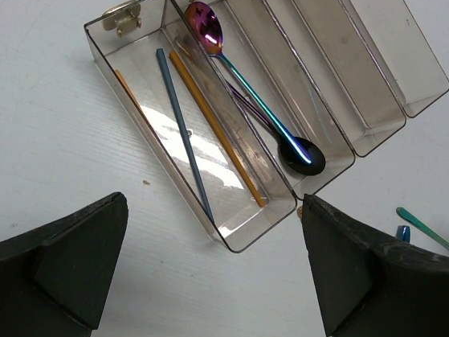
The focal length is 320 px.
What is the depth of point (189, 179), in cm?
32.5
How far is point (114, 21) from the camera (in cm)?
27.4
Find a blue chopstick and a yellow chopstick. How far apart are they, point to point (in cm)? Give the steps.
Blue chopstick: at (163, 65), depth ≈ 32.3 cm
Yellow chopstick: at (183, 71), depth ≈ 32.7 cm
Offset across the image ≈ 2.1 cm
Depth offset = 32.7 - 32.3 = 0.4 cm
Straight-line distance = √(offset across the image² + depth offset²) = √(2.1² + 0.4²) = 2.1 cm
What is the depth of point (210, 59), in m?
0.28
